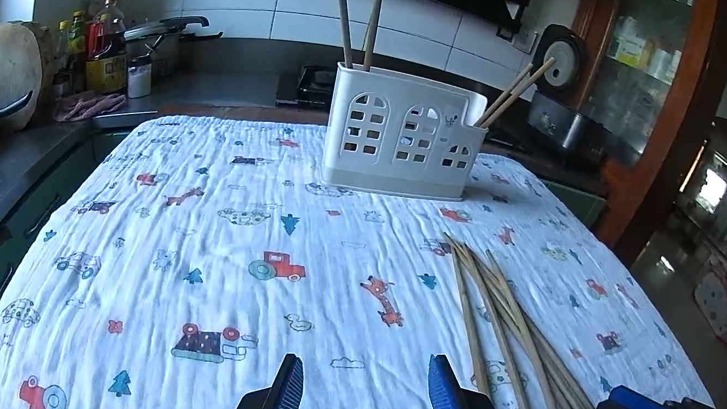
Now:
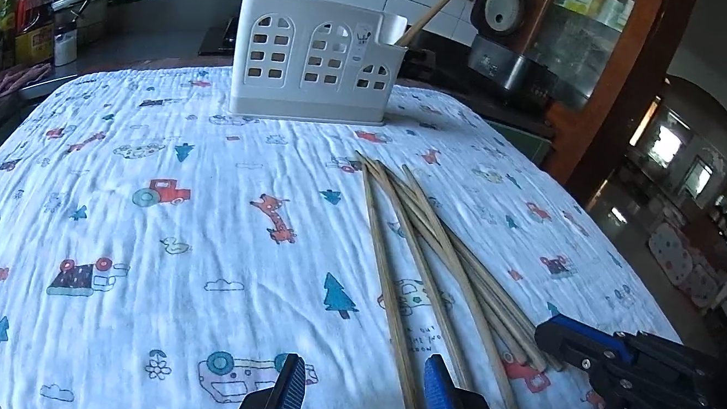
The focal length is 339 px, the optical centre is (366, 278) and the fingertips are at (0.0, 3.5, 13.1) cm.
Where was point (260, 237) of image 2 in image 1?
[372, 319]
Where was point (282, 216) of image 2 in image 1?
[389, 299]
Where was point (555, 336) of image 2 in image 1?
out of view
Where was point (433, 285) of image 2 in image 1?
[513, 366]
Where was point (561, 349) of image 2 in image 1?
out of view
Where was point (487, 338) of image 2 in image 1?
out of view
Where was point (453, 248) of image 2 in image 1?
[528, 331]
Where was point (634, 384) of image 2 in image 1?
out of view
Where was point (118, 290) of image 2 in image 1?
[250, 361]
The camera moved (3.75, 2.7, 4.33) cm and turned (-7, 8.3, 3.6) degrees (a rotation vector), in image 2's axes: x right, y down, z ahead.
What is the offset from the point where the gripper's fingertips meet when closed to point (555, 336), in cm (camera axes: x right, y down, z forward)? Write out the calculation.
Match in image 1: out of view, so can't triangulate
Depth ≈ 17.0 cm
Right of the camera ≈ 10.8 cm
Down from the camera ≈ 3.3 cm
From the fingertips = (right, down, depth) - fingertips = (10.8, 3.3, 17.0) - (0.0, 3.5, 13.1) = (10.8, -0.2, 3.9) cm
If I closed now, would that point be between the fingertips? no
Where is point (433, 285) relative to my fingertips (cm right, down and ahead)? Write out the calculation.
Match in image 1: (513, 366)
Lens distortion: too large to triangulate
Depth ≈ 20.9 cm
Right of the camera = (x - centre x) * depth / focal length = (433 - 366) * 20.9 / 339 = 4.1 cm
Down from the camera = (y - centre y) * depth / focal length = (285 - 278) * 20.9 / 339 = 0.4 cm
From the fingertips = (right, down, depth) - fingertips = (4.1, 0.4, 20.9) - (0.0, 3.5, 13.1) = (4.1, -3.1, 7.8) cm
If I closed now, would that point be between the fingertips? no
